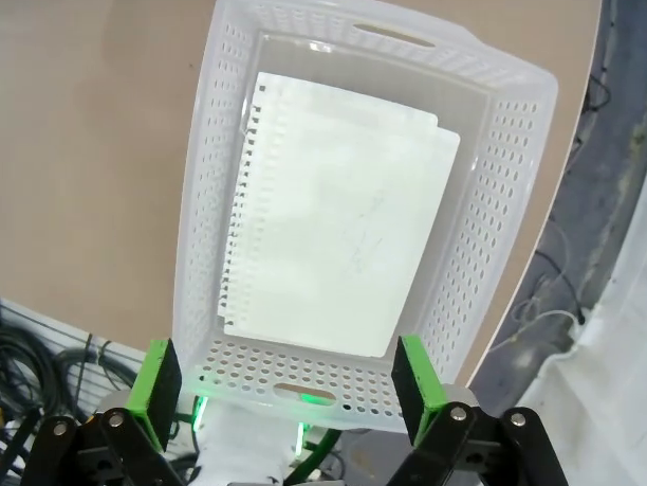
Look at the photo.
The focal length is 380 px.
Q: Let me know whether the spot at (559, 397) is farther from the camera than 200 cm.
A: no
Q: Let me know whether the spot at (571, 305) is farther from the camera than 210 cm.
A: no
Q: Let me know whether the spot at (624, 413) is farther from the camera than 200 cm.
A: no
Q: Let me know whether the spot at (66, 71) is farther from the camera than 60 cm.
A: no
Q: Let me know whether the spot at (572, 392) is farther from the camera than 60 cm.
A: yes
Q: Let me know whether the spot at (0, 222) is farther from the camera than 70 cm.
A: no
